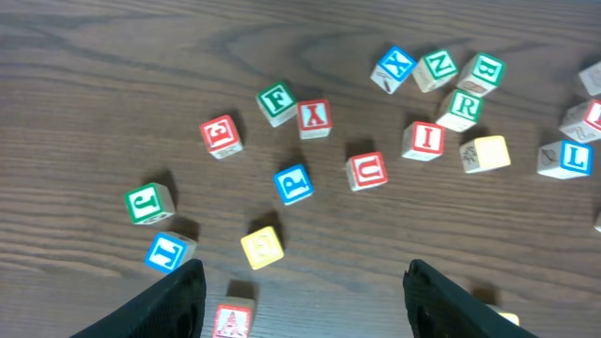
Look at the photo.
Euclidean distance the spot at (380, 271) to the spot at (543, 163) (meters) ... 0.207
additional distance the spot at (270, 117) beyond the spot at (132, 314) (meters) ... 0.236
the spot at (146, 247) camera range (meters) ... 0.300
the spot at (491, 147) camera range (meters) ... 0.296
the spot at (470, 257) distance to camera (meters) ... 0.307
